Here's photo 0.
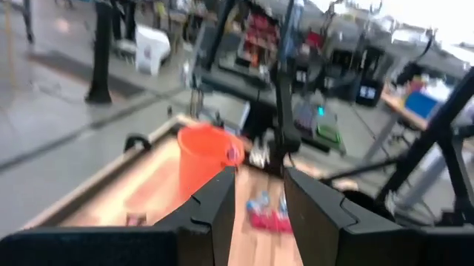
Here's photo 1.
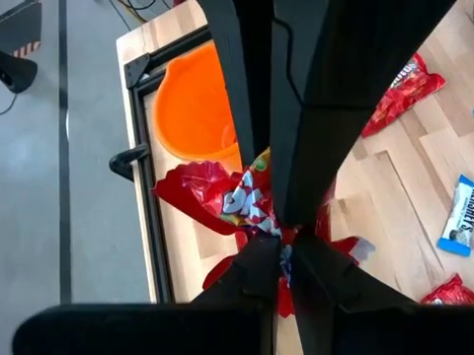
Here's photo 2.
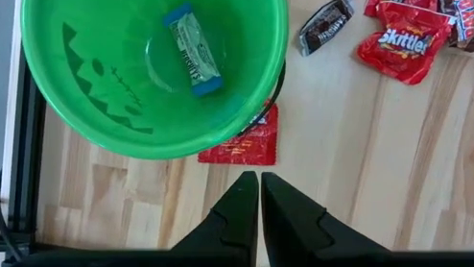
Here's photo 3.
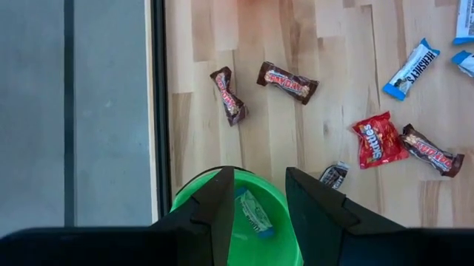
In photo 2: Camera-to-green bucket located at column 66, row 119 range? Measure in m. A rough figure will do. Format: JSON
{"result_m": 0.2}
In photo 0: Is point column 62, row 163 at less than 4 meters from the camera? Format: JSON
{"result": true}
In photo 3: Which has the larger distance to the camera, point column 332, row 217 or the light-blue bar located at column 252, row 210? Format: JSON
{"result": "light-blue bar located at column 252, row 210"}
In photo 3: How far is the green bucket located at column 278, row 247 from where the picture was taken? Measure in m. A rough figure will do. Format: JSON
{"result_m": 0.4}
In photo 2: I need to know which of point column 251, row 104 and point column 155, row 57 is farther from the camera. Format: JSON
{"result": "point column 155, row 57"}
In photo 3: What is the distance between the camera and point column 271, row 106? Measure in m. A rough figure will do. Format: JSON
{"result_m": 0.4}
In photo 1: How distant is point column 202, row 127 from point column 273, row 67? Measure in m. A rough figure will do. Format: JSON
{"result_m": 0.4}
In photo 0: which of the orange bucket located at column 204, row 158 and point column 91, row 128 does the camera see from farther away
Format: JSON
{"result": "point column 91, row 128"}
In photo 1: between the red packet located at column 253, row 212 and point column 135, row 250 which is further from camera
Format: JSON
{"result": "point column 135, row 250"}
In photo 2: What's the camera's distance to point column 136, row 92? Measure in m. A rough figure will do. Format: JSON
{"result_m": 0.3}
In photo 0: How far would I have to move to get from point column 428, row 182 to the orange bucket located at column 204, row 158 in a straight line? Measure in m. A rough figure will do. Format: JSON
{"result_m": 2.3}
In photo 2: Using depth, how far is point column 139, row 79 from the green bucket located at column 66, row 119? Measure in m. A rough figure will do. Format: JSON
{"result_m": 0.1}
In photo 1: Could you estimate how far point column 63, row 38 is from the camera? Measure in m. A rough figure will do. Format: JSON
{"result_m": 2.4}
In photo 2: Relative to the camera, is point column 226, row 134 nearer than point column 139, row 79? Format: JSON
{"result": true}
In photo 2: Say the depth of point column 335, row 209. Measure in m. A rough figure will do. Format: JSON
{"result_m": 0.3}
